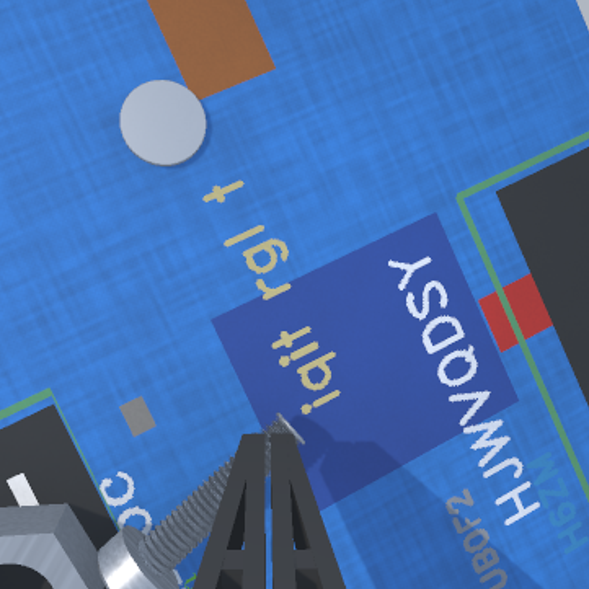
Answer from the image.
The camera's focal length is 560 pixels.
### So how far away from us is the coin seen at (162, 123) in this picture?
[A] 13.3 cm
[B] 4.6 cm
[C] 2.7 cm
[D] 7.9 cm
A

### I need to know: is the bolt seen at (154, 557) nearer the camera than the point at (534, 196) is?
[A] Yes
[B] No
A

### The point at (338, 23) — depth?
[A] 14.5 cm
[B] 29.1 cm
A

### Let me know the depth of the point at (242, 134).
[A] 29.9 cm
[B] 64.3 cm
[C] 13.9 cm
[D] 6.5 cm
C

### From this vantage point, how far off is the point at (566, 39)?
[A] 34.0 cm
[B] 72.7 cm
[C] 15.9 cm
C

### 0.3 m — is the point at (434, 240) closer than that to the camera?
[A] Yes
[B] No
A

